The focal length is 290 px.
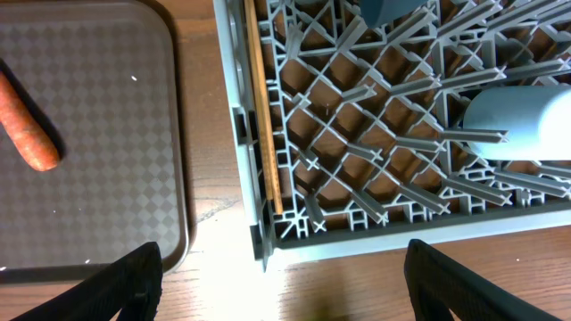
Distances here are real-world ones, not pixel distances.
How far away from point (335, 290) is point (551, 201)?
265 mm

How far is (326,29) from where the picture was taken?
30.1 cm

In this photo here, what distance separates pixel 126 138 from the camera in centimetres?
31.9

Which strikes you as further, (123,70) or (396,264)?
(396,264)

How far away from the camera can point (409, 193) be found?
29.6cm

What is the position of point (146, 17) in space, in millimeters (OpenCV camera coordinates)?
(-144, -150, 304)

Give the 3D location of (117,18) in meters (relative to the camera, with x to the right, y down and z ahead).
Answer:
(-0.175, -0.149, 0.304)

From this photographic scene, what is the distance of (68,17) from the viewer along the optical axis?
302mm

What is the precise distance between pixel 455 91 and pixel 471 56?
0.121ft

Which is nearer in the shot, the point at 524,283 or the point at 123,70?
the point at 123,70

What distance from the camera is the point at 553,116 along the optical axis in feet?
0.723

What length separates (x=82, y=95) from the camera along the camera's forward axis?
0.312m

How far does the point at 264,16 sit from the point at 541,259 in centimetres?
43.6

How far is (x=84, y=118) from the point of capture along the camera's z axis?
315mm

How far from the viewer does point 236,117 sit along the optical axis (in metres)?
0.228

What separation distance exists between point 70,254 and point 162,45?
0.862ft

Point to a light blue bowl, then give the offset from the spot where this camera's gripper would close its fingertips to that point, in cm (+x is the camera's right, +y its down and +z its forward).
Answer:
[517, 120], offset (19.7, -6.7, 14.6)
